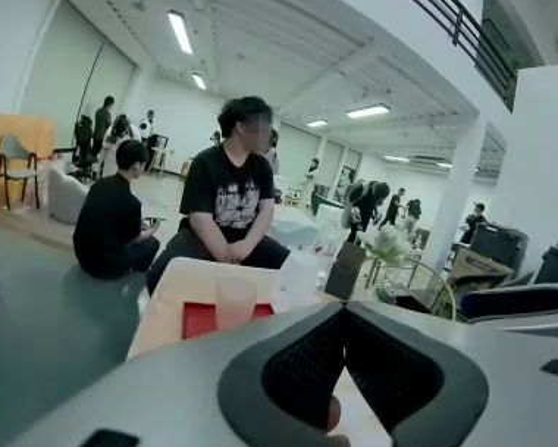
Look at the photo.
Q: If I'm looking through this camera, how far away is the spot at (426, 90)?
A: 2.3m
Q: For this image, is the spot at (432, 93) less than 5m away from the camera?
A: yes
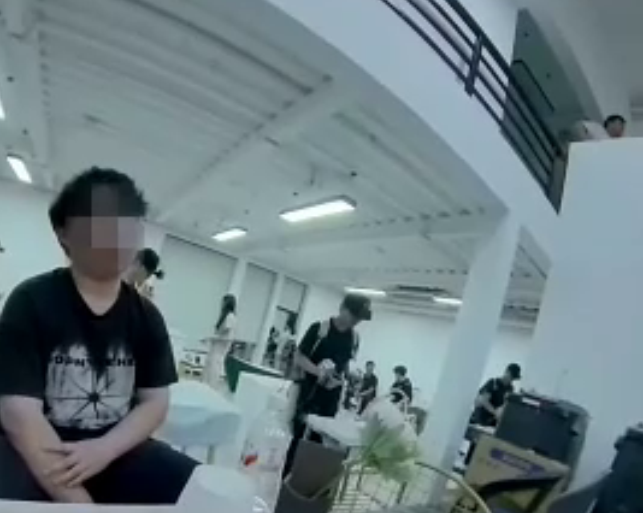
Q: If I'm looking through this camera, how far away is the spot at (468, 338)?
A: 2.6m
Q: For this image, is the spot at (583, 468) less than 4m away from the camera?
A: yes
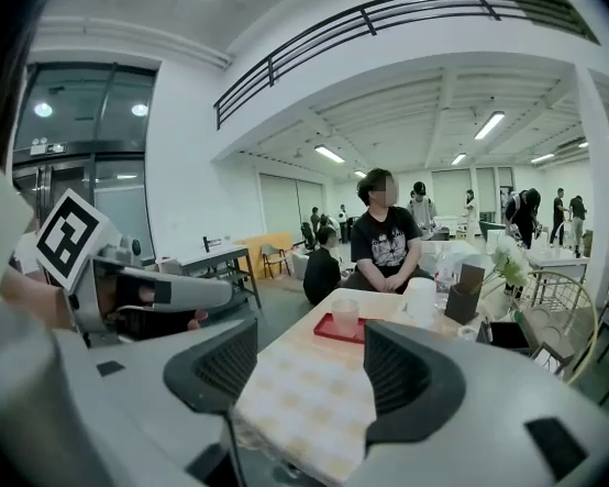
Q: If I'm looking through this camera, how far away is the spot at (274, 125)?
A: 2.0m
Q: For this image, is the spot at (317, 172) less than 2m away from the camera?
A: no
